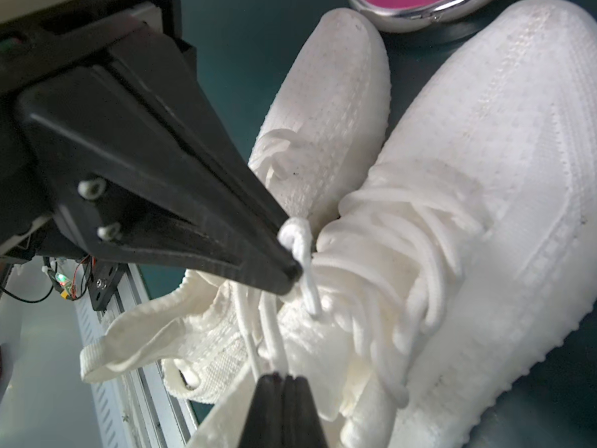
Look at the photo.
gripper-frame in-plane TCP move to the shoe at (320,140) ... Right 25 millimetres, up 36 millimetres.
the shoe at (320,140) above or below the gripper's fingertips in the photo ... Above.
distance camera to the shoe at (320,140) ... 184 millimetres.
